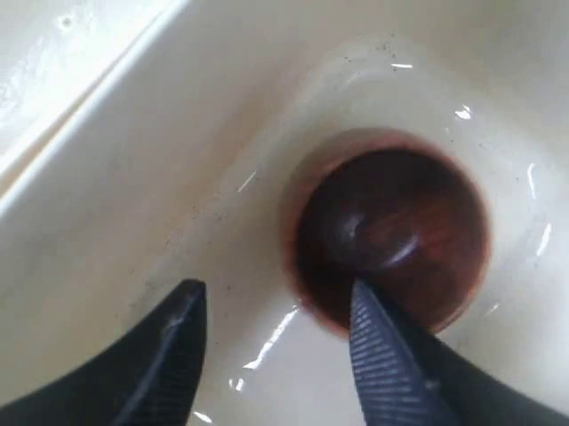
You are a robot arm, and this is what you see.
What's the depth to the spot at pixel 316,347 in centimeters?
22.0cm.
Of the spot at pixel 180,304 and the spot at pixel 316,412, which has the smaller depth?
The spot at pixel 180,304.
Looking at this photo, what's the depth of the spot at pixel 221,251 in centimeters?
22.1cm.
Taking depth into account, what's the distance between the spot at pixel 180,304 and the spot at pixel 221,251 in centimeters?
12.2cm.
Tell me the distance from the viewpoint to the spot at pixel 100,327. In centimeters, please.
21.8cm.
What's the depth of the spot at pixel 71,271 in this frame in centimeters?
21.6cm.
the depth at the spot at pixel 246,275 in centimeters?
22.1cm.
